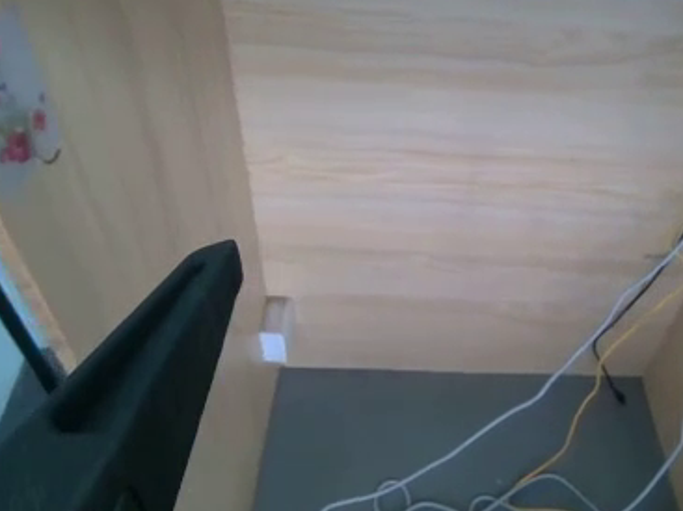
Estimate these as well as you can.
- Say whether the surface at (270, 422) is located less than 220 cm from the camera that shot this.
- Yep.
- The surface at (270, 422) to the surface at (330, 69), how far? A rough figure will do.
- 63 cm.
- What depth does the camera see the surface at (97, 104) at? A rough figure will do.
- 47 cm.
